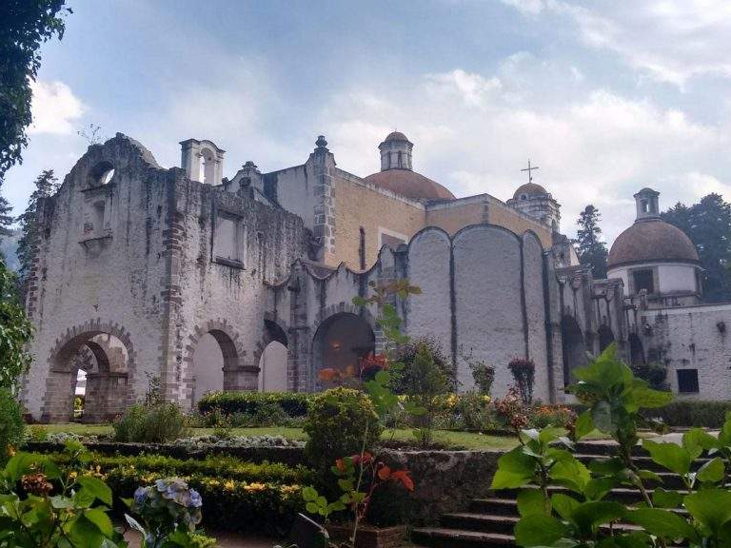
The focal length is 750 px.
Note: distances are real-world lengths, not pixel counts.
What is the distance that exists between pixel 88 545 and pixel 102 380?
20.6 metres

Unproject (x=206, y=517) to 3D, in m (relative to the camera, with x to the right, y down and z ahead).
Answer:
(-1.72, 2.62, 7.96)

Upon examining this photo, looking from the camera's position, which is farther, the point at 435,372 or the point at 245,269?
the point at 245,269

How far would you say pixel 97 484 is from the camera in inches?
74.4

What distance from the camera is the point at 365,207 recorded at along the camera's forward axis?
25.1 metres

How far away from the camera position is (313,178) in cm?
2332

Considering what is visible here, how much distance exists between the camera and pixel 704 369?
26.6m

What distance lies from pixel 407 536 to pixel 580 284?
15669 mm

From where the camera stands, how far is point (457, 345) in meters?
18.0

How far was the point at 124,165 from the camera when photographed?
19116 millimetres

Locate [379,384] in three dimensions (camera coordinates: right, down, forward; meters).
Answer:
(0.09, 0.76, 5.14)

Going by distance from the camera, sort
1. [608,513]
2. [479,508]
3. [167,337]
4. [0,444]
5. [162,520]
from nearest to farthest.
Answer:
[608,513] → [162,520] → [0,444] → [479,508] → [167,337]

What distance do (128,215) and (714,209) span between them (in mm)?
36069

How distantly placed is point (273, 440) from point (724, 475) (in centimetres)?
843

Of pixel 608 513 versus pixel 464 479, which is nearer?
pixel 608 513

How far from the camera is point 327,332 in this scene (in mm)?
20879

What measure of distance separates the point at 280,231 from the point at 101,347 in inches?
242

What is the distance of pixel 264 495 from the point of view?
7.63 meters

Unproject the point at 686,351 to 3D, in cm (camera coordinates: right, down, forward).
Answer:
(1141, 276, 2714)

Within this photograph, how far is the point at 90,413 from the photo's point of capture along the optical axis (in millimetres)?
20378

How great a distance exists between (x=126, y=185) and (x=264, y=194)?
630cm

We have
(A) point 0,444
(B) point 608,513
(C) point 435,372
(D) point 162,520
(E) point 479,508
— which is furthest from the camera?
(C) point 435,372

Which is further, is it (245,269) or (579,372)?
(245,269)
